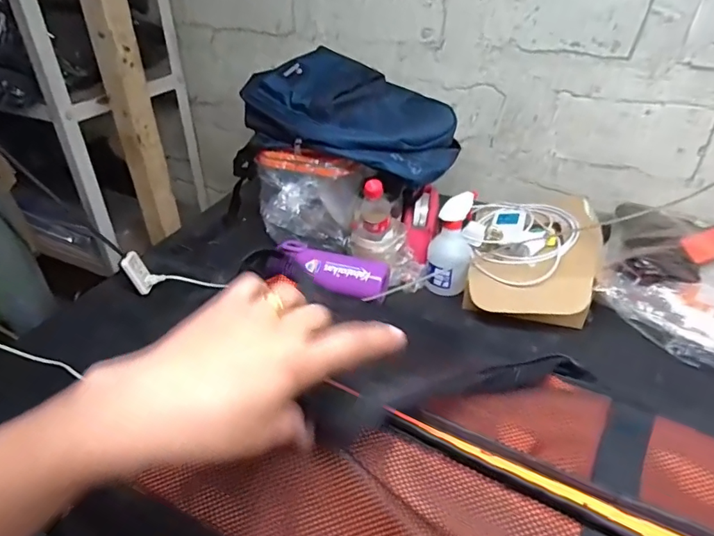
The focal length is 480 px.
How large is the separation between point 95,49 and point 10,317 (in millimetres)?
678

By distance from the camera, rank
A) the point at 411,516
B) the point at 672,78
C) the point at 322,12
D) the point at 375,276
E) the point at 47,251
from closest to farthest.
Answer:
the point at 411,516, the point at 375,276, the point at 672,78, the point at 322,12, the point at 47,251

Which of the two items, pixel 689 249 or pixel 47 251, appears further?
pixel 47 251

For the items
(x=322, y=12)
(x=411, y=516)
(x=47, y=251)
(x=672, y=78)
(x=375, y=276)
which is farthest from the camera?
(x=47, y=251)

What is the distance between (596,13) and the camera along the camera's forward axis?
3.202 feet

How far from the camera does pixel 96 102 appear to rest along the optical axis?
1183mm

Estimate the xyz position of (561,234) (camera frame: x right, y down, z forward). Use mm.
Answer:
(370, -59, 891)

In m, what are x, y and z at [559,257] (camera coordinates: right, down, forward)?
(0.340, -0.017, 0.828)

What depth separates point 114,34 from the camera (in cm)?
98.9

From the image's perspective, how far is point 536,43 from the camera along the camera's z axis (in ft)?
3.401

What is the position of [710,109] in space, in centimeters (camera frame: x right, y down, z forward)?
(69.1, -30.9, 97.4)

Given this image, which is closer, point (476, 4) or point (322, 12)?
point (476, 4)

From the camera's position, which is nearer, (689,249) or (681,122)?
(689,249)

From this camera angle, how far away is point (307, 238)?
3.236 ft

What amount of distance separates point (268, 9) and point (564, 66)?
2.502ft

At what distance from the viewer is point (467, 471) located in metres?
0.293

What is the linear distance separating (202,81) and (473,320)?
112.1 centimetres

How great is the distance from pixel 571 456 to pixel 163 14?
4.805 feet

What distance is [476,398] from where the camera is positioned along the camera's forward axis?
13.82 inches

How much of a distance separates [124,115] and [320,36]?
528 millimetres

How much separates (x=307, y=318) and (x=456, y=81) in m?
1.021

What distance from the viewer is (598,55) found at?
1008mm

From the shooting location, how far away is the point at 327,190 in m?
0.949
